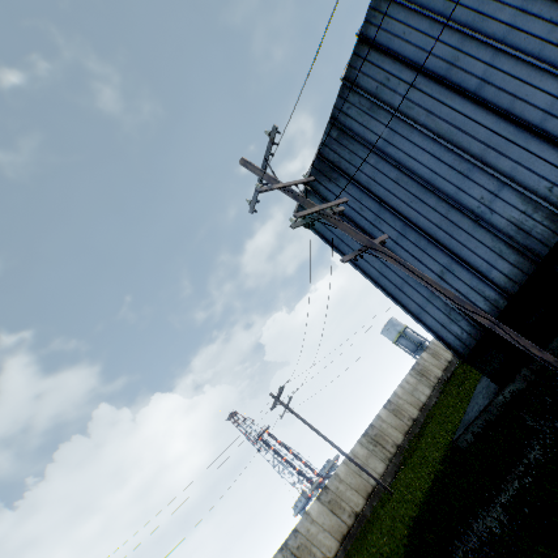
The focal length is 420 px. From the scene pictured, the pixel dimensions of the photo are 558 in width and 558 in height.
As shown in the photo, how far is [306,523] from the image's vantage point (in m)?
25.0

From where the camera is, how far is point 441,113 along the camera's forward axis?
43.6ft

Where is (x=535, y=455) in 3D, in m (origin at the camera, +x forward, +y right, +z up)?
(8.03, 5.46, -3.75)

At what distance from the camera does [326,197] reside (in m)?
17.6

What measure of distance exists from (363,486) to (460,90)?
25577 millimetres

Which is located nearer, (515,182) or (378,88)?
(515,182)

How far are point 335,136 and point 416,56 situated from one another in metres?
4.13

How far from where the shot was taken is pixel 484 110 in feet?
40.2

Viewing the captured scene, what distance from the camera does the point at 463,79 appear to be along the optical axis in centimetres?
1258

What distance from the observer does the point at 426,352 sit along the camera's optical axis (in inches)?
1681

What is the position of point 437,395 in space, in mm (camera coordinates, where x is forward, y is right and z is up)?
(37651, 15225, -11106)

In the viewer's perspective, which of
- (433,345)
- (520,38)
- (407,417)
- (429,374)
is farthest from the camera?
(433,345)

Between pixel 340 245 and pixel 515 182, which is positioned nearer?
pixel 515 182

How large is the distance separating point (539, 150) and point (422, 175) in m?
3.74

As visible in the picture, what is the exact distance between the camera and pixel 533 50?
11.0 meters

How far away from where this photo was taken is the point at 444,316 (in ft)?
46.8

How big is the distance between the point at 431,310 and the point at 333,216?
698 centimetres

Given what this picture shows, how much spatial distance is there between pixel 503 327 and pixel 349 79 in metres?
11.5

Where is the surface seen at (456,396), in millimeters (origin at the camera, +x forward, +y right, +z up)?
(24882, 11369, -7468)

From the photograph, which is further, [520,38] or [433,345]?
[433,345]

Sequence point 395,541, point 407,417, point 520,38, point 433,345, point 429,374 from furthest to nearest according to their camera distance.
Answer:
point 433,345 → point 429,374 → point 407,417 → point 395,541 → point 520,38

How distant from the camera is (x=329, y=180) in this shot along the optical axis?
1730 cm

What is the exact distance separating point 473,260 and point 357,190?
5388mm
